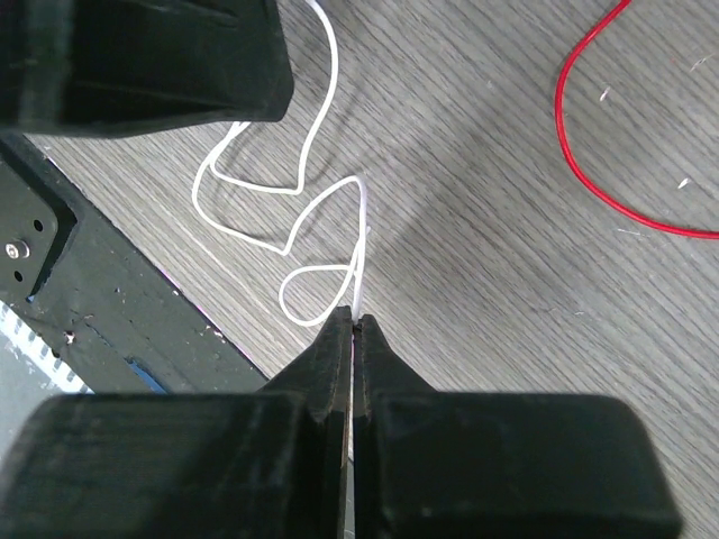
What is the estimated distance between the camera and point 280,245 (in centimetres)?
18.1

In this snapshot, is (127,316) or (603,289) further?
(127,316)

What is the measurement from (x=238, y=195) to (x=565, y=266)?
126 millimetres

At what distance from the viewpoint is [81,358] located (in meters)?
0.246

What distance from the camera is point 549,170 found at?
0.137 m

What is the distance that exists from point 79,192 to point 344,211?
0.137 m

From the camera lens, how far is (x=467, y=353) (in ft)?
0.552

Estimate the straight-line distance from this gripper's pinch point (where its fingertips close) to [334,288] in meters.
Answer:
0.032

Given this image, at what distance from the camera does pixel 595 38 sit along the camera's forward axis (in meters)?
0.122

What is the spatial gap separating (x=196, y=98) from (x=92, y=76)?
1.07 inches

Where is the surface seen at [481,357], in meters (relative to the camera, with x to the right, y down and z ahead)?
(0.046, 0.034, 0.167)

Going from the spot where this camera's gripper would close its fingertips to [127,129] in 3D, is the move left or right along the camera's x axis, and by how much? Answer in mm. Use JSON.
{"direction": "left", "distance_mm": 41}

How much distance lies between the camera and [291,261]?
0.181 m

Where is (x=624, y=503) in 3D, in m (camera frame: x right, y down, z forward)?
(0.018, 0.016, 0.030)

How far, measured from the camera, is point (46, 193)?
21.1 cm

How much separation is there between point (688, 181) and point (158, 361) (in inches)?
9.35

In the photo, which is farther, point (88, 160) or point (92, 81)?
point (88, 160)

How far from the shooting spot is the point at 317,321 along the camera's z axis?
0.614ft

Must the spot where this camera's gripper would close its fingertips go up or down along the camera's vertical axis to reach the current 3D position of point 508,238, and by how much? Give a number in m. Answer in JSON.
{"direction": "up", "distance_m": 0.028}

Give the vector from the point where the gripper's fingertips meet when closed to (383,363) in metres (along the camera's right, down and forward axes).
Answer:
(0.008, 0.003, -0.051)

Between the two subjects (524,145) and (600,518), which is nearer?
(600,518)

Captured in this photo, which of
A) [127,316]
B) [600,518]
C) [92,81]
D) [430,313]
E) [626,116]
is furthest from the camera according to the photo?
[127,316]

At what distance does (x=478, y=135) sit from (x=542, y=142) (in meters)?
0.020

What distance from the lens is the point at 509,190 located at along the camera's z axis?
143 millimetres

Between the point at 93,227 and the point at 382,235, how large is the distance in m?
0.147

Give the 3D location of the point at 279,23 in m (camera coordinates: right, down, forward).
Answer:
(-0.021, -0.063, 0.112)

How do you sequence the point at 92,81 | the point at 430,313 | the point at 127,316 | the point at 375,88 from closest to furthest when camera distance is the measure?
the point at 92,81 < the point at 375,88 < the point at 430,313 < the point at 127,316
